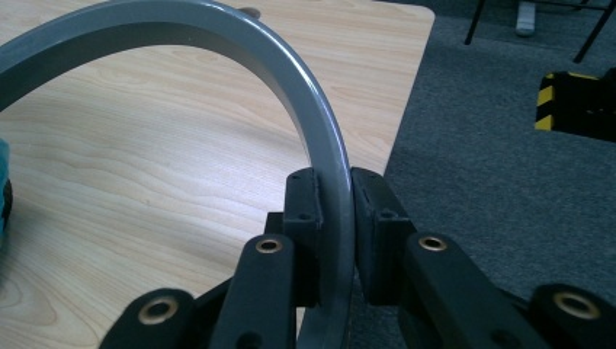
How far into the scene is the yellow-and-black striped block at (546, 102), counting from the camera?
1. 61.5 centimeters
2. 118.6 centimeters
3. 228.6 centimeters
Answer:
2
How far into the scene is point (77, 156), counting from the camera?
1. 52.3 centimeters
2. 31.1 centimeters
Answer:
2
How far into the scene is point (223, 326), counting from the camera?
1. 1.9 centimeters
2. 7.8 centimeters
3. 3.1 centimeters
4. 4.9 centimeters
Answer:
4
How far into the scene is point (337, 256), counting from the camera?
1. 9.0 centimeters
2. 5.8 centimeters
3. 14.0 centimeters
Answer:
1
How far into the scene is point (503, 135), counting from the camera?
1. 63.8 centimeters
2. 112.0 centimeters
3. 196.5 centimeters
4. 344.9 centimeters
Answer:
2
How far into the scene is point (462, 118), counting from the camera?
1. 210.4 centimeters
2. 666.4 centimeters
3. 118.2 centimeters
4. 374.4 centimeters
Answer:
3
